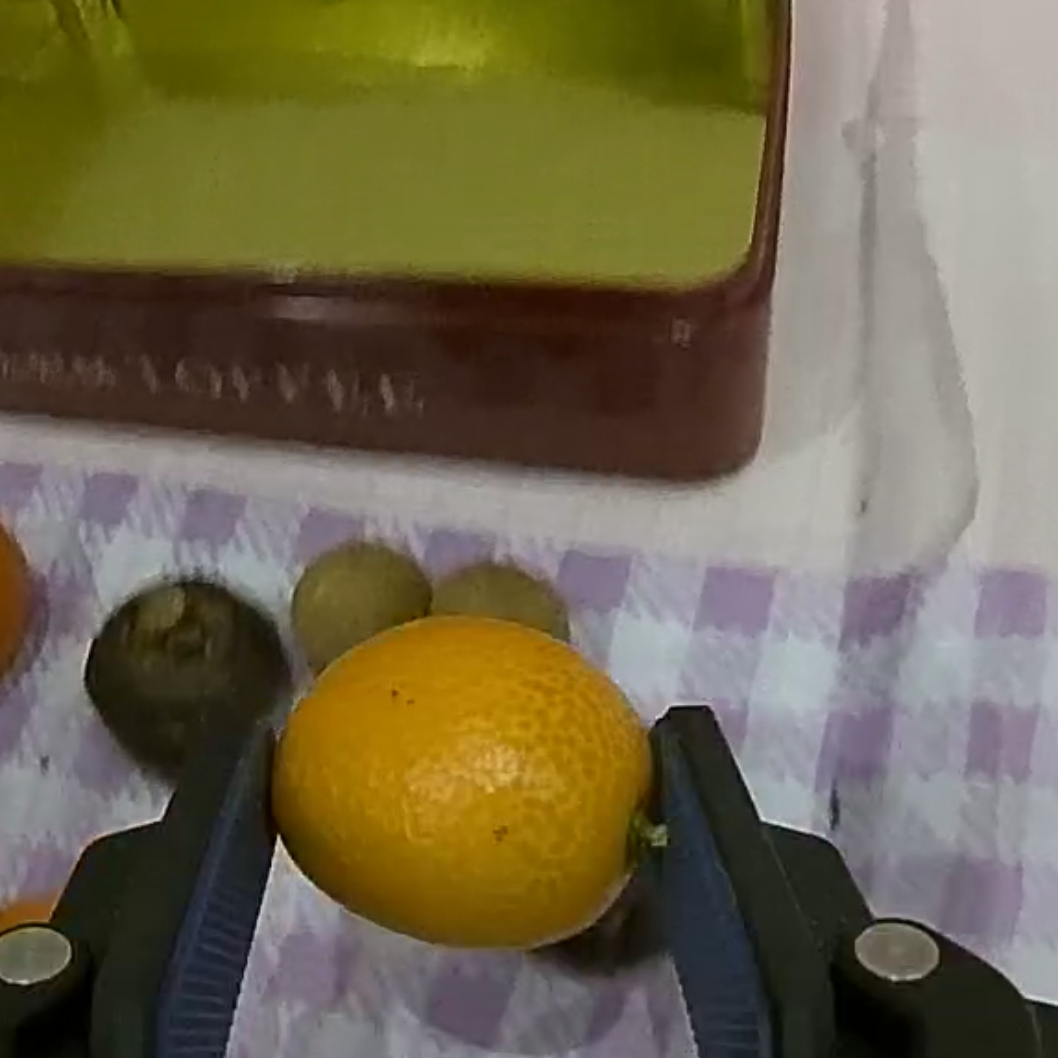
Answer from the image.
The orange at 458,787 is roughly 3.6 centimeters across.
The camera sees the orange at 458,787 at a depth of 10.0 centimeters.
